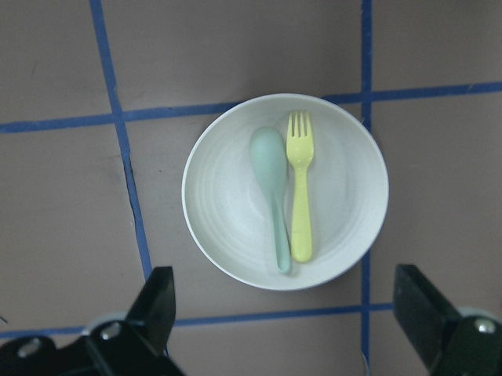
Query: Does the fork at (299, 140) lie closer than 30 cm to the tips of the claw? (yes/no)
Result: yes
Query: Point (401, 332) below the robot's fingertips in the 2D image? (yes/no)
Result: yes
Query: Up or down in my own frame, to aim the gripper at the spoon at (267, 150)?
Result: up
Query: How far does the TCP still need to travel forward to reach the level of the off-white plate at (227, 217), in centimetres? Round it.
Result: 22 cm
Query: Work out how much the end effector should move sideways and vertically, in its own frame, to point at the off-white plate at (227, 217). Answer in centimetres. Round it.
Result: left by 5 cm, down by 4 cm
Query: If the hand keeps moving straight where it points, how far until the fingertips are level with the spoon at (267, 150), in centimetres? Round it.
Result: 20 cm
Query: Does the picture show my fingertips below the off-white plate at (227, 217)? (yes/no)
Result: yes
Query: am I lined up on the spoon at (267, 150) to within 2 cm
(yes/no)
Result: no
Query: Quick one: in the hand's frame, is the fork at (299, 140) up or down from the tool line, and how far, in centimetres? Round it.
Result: up by 4 cm
